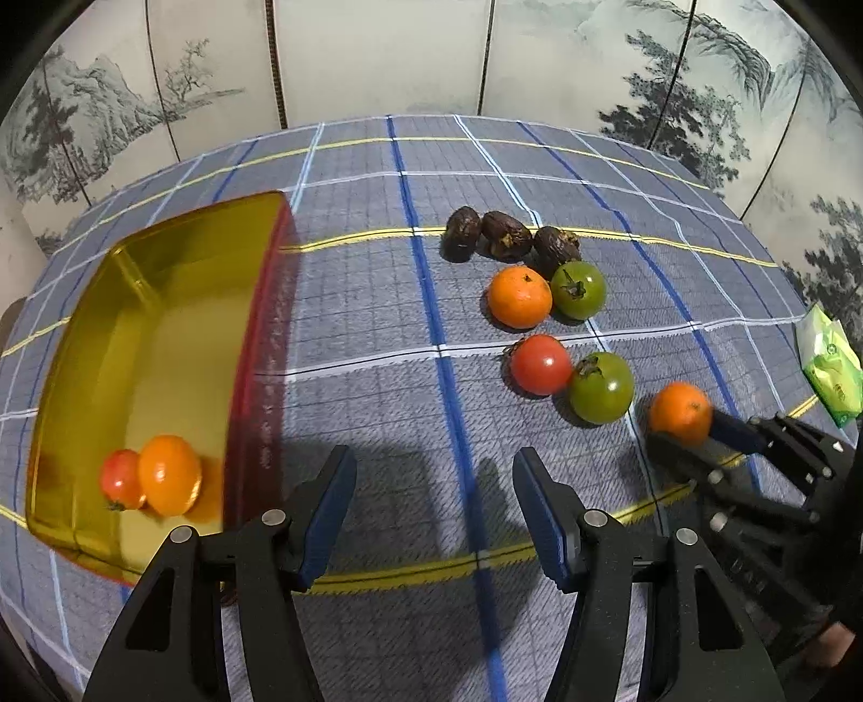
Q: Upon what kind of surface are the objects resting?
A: A checked cloth
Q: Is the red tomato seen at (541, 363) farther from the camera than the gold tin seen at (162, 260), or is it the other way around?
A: The gold tin lies farther out.
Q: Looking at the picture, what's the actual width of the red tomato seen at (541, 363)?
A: I'd put it at 32 mm.
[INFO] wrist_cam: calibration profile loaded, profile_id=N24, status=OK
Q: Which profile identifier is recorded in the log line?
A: N24
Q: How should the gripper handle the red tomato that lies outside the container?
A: It should be grasped gently with light, even pressure so that its skin is not bruised or split.
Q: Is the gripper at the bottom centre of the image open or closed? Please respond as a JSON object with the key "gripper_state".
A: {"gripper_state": "open"}
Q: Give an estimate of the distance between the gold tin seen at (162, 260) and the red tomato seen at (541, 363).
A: I get 295 mm.
